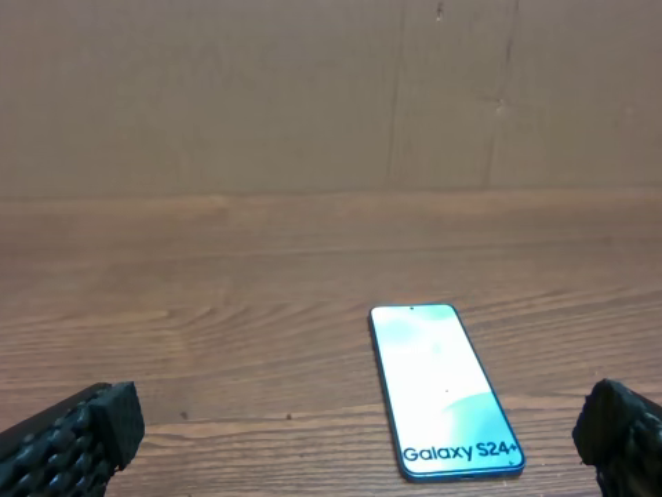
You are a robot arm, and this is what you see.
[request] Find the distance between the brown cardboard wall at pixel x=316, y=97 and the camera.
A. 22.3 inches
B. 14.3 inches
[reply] A. 22.3 inches
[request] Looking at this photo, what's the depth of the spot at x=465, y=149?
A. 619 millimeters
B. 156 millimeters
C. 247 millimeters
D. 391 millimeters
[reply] A. 619 millimeters
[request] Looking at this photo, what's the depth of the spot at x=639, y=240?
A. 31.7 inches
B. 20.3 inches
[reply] B. 20.3 inches
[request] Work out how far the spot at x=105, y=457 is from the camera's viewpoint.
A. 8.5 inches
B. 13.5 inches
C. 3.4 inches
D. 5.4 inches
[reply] C. 3.4 inches
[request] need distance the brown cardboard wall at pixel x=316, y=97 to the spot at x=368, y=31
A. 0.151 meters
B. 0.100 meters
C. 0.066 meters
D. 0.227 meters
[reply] B. 0.100 meters
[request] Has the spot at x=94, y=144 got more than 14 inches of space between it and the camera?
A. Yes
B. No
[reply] A. Yes
